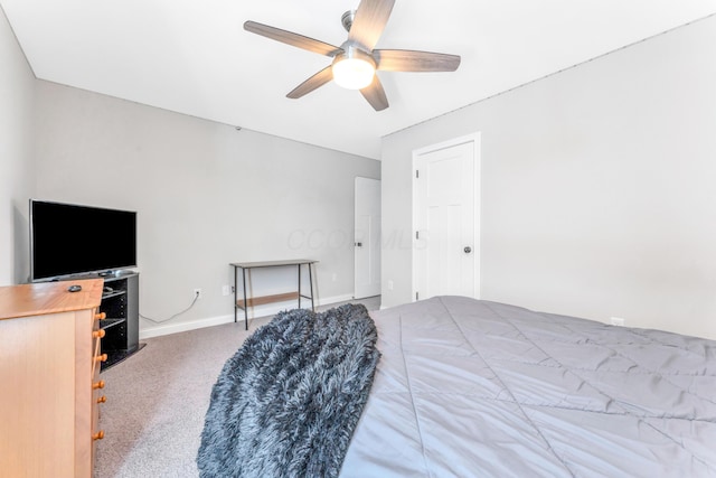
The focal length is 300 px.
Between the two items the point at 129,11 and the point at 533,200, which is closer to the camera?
the point at 129,11

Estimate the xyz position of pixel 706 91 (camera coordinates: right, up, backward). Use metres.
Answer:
(2.09, 0.88, -1.77)

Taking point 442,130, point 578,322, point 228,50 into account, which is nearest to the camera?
point 578,322

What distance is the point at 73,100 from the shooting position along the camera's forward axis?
2.55 m

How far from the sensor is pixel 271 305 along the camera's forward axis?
3.80m

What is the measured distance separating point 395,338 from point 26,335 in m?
1.30

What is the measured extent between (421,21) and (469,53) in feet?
1.67

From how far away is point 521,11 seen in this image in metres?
1.72

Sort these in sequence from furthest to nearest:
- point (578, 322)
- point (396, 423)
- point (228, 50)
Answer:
1. point (228, 50)
2. point (578, 322)
3. point (396, 423)

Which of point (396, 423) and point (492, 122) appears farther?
point (492, 122)

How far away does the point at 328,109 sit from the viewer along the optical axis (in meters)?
3.01

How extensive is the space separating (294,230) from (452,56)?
2.84 metres

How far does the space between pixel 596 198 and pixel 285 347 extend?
2.40m

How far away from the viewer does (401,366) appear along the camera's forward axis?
919 mm

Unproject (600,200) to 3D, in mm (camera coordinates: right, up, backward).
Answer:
(1758, 276, -2143)

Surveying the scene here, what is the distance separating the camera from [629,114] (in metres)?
2.02

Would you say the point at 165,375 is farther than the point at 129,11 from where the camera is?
Yes

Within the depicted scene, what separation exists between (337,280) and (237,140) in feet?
7.57

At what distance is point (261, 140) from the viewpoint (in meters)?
3.66

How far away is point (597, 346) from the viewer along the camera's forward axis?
1103 mm

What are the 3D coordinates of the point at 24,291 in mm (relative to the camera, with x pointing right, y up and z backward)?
(-1460, -230, -1291)

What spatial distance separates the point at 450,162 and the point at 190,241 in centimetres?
288

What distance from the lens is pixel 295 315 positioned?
1.17 metres
